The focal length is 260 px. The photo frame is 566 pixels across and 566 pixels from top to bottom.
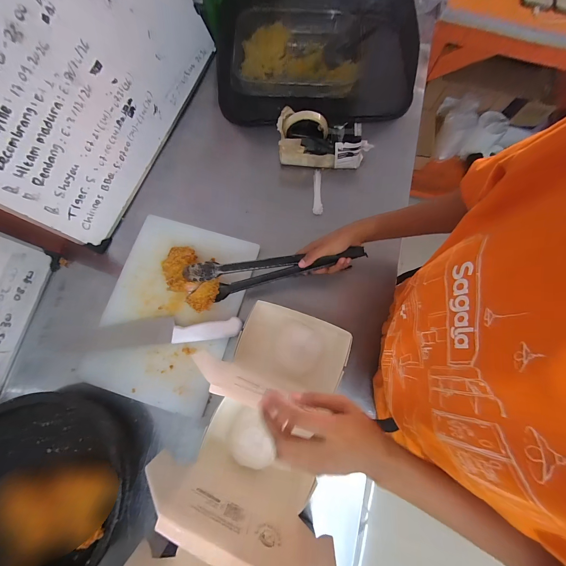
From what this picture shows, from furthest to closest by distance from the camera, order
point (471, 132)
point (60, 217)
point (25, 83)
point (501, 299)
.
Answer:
1. point (471, 132)
2. point (60, 217)
3. point (25, 83)
4. point (501, 299)

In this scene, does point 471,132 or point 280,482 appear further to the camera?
point 471,132

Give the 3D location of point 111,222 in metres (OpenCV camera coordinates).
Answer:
(-0.357, -0.126, 0.543)

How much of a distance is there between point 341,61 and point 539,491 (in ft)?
1.82

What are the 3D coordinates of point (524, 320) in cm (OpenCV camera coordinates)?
(17.0, 2.7, 18.3)

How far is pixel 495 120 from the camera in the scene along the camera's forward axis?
121.2 centimetres

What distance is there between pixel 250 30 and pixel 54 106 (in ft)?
1.10

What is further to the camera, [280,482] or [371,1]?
[280,482]

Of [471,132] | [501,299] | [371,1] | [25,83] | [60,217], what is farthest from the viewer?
[471,132]

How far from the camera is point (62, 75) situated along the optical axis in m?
0.42

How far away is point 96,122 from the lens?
18.77 inches

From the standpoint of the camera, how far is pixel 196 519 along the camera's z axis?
0.40 meters

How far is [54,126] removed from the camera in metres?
0.43

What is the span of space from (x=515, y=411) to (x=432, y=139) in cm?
158.4

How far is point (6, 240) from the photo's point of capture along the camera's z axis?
0.46 m

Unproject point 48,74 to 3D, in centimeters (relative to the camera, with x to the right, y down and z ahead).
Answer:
(-36.5, -32.6, 40.7)

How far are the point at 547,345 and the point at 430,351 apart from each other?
0.10 meters

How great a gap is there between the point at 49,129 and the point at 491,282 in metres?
0.64

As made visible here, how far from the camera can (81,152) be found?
46.9cm

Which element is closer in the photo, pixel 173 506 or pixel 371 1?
pixel 371 1

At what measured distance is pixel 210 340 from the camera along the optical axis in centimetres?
48.0

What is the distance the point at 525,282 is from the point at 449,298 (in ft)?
0.20

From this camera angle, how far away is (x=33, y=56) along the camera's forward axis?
38.9 cm
